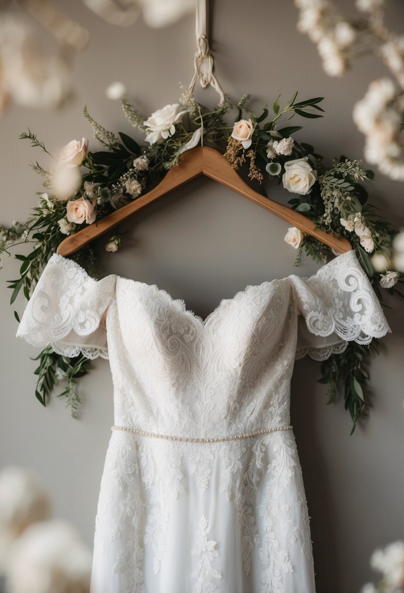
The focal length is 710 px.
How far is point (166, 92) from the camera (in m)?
1.161
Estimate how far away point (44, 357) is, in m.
1.109
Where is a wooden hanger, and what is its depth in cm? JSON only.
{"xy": [189, 172], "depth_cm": 108.4}
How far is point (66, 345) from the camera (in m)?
1.039
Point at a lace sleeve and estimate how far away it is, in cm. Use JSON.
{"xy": [337, 308], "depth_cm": 104.8}
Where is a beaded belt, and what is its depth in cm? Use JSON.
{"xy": [201, 440], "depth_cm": 100.7}
